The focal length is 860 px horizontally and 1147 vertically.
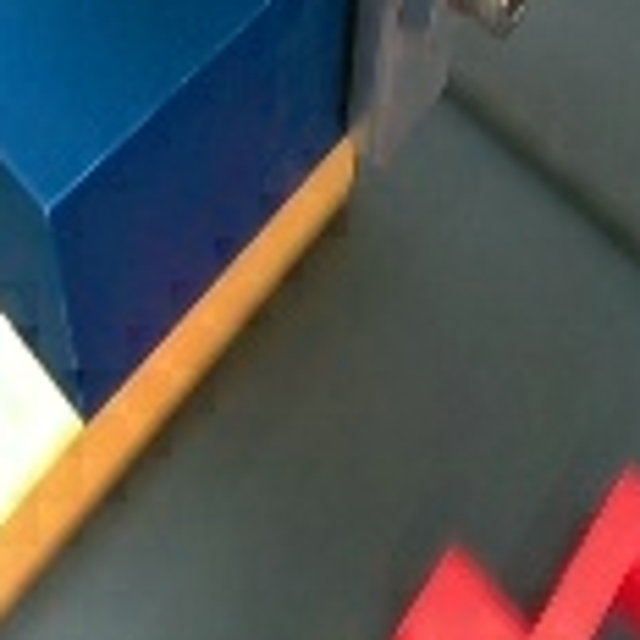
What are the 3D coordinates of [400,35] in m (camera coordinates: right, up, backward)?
(0.012, 0.032, -0.129)

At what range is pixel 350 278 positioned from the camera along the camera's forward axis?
0.384 m

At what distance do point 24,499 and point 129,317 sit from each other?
18.2 cm

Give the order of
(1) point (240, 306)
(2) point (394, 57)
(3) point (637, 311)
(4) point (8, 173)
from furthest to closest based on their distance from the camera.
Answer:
1. (3) point (637, 311)
2. (1) point (240, 306)
3. (2) point (394, 57)
4. (4) point (8, 173)

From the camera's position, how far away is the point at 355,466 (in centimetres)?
35.0

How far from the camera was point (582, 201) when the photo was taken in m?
0.409

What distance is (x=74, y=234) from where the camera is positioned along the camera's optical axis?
0.336ft

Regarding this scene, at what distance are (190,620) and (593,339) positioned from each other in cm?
19.2

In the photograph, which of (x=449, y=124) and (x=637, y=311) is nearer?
(x=637, y=311)

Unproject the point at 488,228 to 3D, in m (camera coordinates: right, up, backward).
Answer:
(0.076, 0.032, -0.401)

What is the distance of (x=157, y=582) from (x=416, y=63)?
0.740 ft

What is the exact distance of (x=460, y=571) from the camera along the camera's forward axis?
30.6cm

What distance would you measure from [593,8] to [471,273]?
106 millimetres

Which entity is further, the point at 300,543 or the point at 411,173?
the point at 411,173

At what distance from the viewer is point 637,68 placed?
0.386 meters

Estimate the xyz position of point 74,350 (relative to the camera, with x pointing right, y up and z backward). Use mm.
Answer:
(-33, -3, -114)

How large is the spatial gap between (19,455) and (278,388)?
11.4cm

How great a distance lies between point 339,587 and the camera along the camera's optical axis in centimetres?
33.1

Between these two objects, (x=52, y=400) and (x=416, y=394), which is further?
(x=416, y=394)

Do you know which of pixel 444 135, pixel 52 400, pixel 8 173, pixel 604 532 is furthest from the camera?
pixel 444 135

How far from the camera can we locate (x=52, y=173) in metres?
0.099

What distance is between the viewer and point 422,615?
0.300 meters

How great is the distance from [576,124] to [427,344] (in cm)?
10.8
